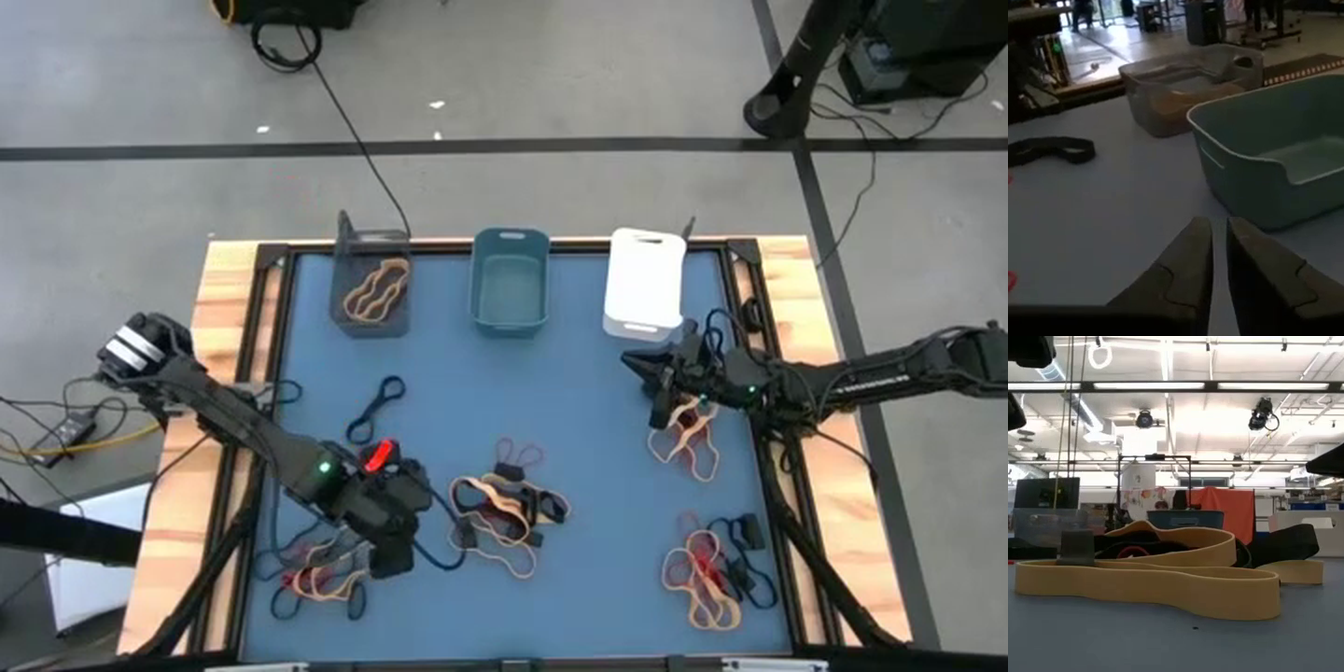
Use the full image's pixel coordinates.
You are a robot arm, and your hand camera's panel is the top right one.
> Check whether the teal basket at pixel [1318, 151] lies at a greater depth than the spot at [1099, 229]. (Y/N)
Y
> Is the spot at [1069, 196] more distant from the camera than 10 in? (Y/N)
Y
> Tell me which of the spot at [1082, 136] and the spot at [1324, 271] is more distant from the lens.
the spot at [1082, 136]
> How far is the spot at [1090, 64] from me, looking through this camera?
~144.2 in
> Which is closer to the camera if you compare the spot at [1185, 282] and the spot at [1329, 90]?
the spot at [1185, 282]
